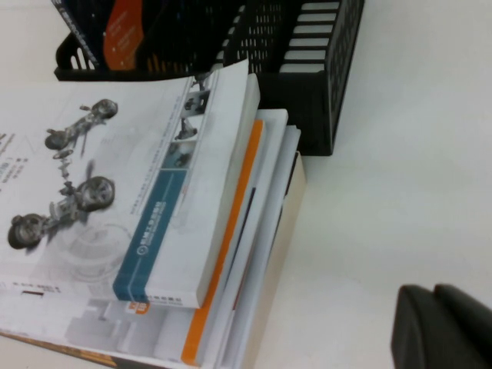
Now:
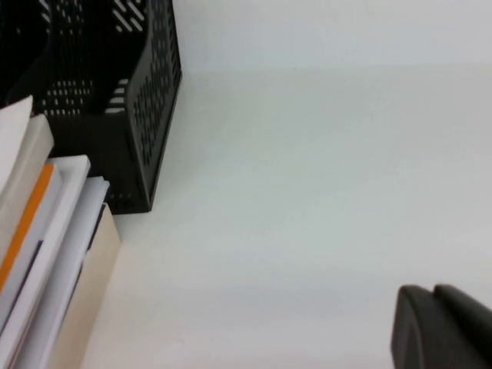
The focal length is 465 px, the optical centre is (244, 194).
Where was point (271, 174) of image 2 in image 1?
[454, 126]
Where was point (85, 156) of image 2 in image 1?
[285, 110]
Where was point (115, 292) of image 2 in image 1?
[302, 228]
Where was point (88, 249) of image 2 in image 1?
[285, 194]
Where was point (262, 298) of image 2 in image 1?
[433, 256]
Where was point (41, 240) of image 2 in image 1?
[254, 187]
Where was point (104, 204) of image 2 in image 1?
[297, 152]
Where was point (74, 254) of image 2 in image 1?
[277, 200]
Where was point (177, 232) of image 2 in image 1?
[356, 179]
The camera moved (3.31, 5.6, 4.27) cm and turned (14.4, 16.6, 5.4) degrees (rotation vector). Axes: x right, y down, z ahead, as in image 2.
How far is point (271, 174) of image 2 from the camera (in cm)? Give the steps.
Same point in image 1: (454, 126)
Lens distortion: small
Corrected for the turn = (454, 126) rotated by (-14.4, -16.6, -5.4) degrees = (304, 233)
Shift in y = 233 - 174 = 59 px
Pixels from centre = 233 - 194 = 39 px
Depth = (focal length * move down - pixels from centre * move ahead) / shift = (465 * 5.6 - 39 * 4.27) / 59 = (2604 - 166.53) / 59 = 2437.47 / 59 = 41.3 cm
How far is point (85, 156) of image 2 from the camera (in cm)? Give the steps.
Same point in image 1: (285, 110)
Lens distortion: small
Corrected for the turn = (285, 110) rotated by (-14.4, -16.6, -5.4) degrees = (146, 231)
Shift in y = 231 - 156 = 75 px
Pixels from centre = 231 - 194 = 37 px
Depth = (focal length * move down - pixels from centre * move ahead) / shift = (465 * 5.6 - 37 * 4.27) / 75 = (2604 - 157.99) / 75 = 2446.01 / 75 = 32.6 cm
